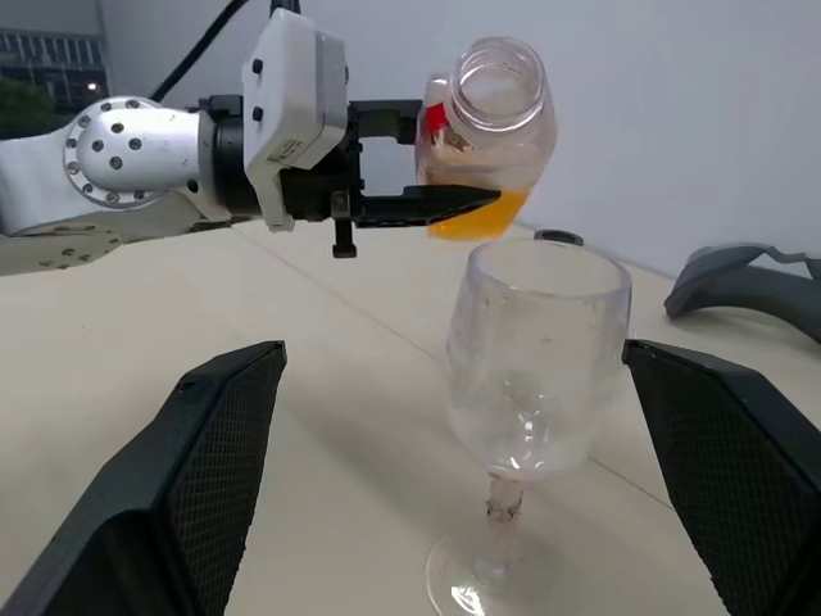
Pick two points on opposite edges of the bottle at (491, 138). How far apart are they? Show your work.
Actual span ≈ 6.3 cm
Endpoints: (417, 138), (554, 138)
Apparent span = 554 − 417 = 137 px
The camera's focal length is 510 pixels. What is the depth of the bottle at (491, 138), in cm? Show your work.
Depth = focal length × actual span ÷ apparent span = 510 × 6.3 ÷ 137 = 23.5 cm
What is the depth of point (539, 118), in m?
0.215
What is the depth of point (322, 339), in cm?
45.8
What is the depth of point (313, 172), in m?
0.232
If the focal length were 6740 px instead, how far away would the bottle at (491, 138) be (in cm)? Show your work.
Depth = focal length × actual span ÷ apparent span = 6740 × 6.3 ÷ 137 = 309.9 cm
